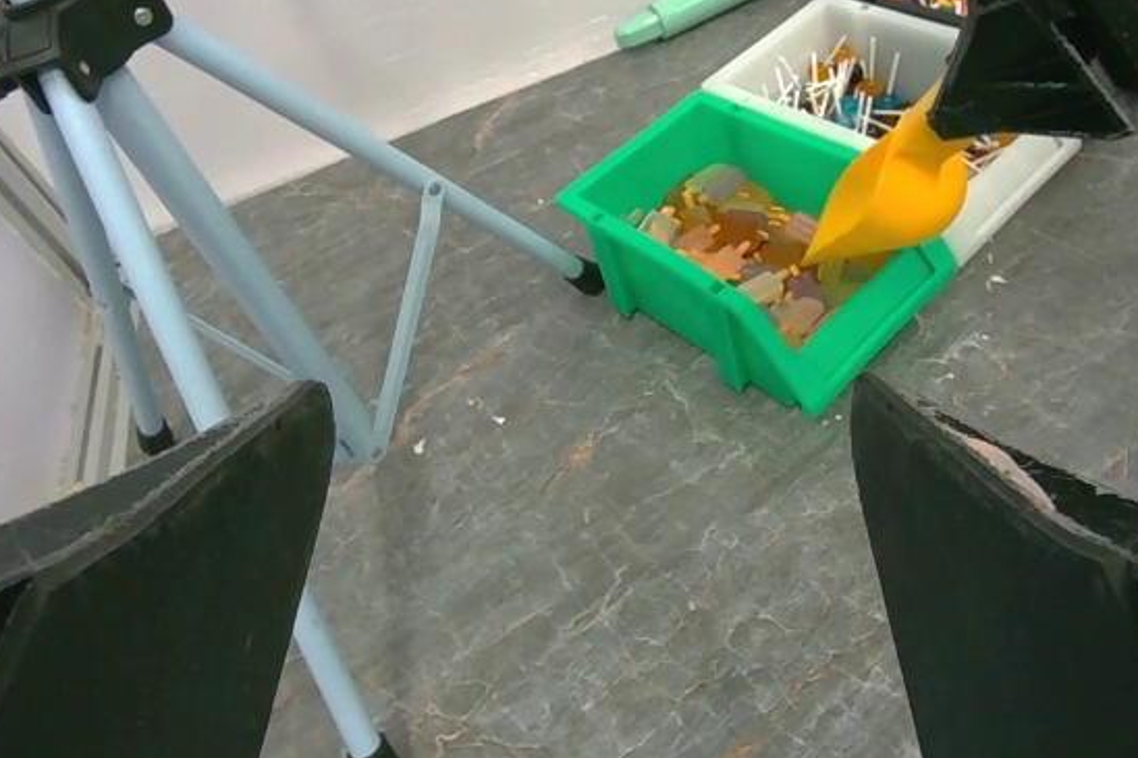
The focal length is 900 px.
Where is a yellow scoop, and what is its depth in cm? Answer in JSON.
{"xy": [893, 206], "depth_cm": 37.9}
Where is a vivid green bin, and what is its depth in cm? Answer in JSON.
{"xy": [705, 133], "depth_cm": 54.4}
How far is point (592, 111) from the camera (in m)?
0.697
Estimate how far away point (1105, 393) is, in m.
0.426
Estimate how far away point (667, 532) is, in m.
0.432
